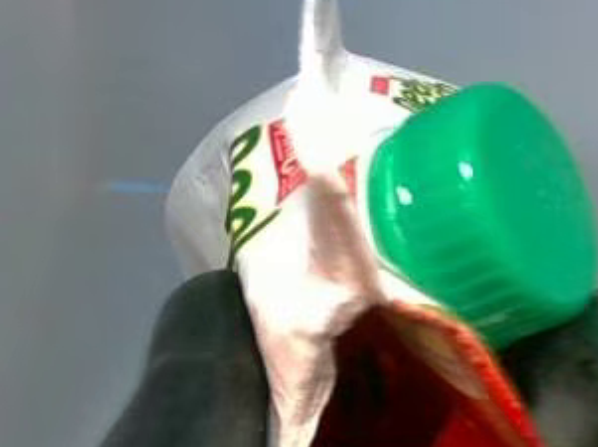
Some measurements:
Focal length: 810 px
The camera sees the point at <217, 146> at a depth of 0.103 meters.
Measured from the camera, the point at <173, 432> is 0.063 meters away.
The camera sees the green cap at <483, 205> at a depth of 0.071 meters.
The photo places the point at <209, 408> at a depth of 0.066 meters.
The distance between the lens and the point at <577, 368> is 0.075 meters.
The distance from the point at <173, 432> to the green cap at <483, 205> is 0.033 meters.
